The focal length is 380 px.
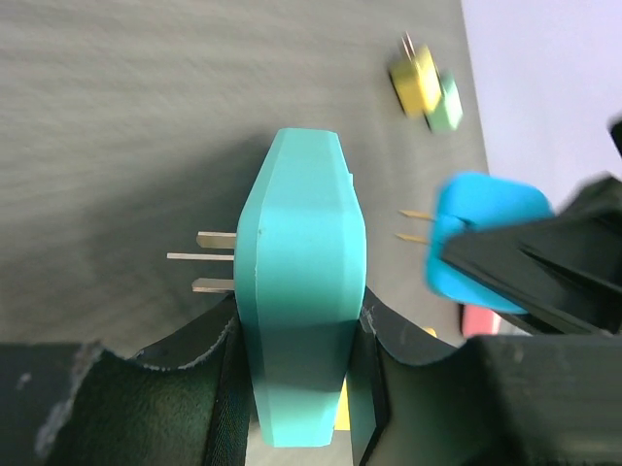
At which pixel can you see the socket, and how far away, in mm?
(301, 214), 94 mm

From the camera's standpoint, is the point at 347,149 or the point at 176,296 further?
the point at 347,149

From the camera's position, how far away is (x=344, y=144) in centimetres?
26.1

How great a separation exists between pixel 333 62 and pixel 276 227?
0.20 m

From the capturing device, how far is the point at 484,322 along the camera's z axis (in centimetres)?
39.2

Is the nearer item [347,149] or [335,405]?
[335,405]

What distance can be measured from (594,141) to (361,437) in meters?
0.58

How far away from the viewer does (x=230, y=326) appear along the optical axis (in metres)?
0.09

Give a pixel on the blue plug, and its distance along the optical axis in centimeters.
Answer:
(498, 200), 18.8 centimeters

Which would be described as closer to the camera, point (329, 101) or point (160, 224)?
point (160, 224)

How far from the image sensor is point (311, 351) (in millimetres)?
106

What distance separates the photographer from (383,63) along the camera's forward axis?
316 mm

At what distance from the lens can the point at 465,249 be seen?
0.18m

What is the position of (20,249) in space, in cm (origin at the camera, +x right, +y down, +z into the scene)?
(-8.9, 0.5, 11.6)

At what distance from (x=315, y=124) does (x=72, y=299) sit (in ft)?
0.54

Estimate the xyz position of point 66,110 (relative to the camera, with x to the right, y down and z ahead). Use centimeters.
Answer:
(-8.4, -4.3, 12.9)

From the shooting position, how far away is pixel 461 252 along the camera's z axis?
17.5cm

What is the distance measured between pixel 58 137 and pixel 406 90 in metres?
0.27

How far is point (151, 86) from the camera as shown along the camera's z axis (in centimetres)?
15.3
